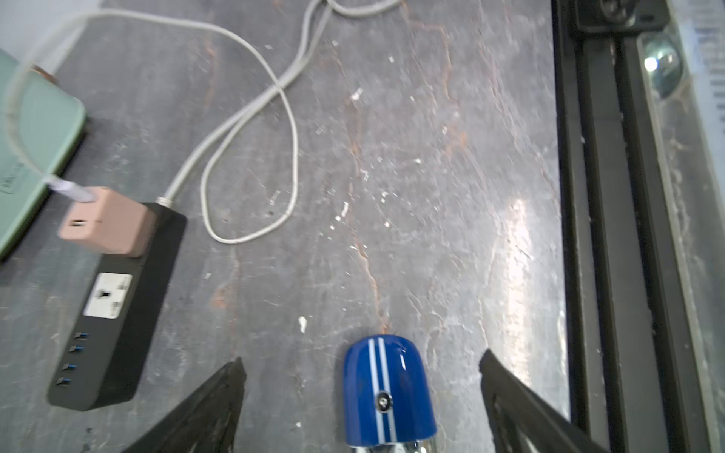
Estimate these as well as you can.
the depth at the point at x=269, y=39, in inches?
13 in.
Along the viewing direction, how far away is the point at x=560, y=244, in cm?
19 cm.
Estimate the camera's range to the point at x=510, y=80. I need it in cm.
24 cm.
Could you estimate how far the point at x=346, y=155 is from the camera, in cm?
Somewhere near 25 cm.
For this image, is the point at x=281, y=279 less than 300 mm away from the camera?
Yes
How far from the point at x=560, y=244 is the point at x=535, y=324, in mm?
The distance is about 61 mm.
